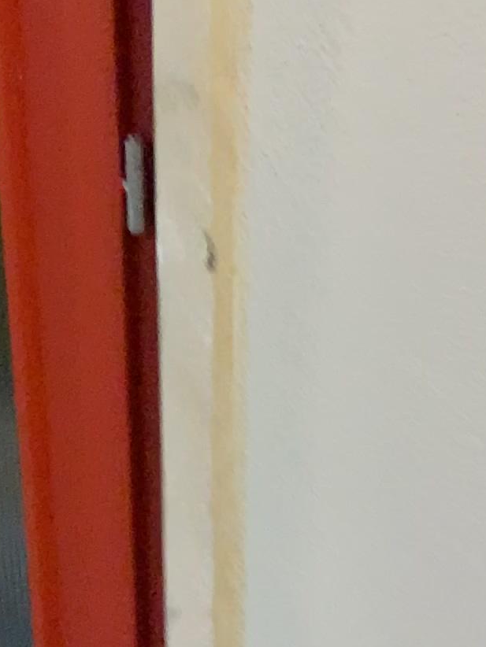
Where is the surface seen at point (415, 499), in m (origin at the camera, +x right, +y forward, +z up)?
(0.15, 1.10, -0.15)

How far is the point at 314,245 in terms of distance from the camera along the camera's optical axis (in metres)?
1.08

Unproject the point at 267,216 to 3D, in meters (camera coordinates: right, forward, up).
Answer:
(0.02, 1.09, 0.09)

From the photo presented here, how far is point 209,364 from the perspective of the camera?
113 centimetres

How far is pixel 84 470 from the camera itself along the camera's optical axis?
1389 mm

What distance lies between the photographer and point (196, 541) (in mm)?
1203

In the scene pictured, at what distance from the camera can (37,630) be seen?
1487 mm

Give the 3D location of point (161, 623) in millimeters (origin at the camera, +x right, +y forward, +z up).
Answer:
(-90, 1386, -335)

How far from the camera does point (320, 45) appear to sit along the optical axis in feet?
3.34

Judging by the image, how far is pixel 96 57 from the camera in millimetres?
1200

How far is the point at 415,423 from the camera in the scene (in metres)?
1.08

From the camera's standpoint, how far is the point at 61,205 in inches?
50.4
